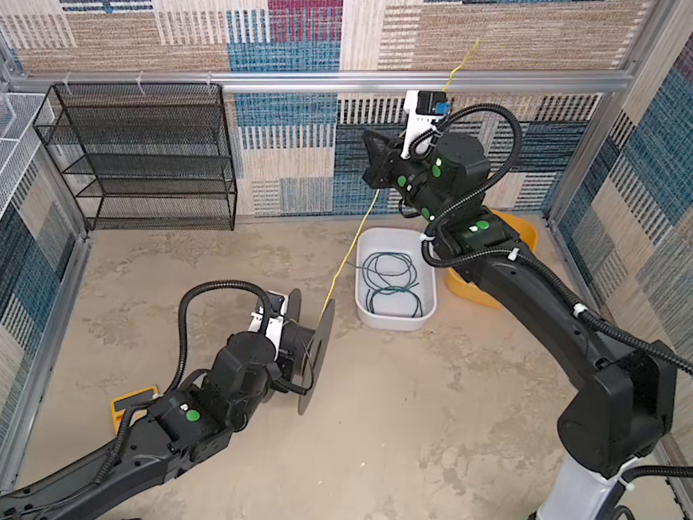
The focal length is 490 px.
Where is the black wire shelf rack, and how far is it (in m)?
(133, 156), 1.123 m
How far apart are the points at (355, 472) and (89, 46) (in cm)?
90.9
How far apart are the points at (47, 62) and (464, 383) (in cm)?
101.2
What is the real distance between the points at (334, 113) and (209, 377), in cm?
69.1
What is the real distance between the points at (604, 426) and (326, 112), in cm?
79.9
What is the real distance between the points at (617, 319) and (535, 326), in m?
0.643
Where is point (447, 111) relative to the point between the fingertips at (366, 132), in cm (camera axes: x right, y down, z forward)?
8.9, 0.6, -12.3
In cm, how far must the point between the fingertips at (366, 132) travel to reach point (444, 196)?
20.5
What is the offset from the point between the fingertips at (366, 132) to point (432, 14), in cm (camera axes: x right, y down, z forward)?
13.8, -25.0, 13.0
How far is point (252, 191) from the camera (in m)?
1.216
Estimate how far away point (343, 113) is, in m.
1.066
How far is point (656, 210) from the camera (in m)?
0.932
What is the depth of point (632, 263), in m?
1.000
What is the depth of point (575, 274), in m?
1.185
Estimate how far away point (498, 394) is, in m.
0.944
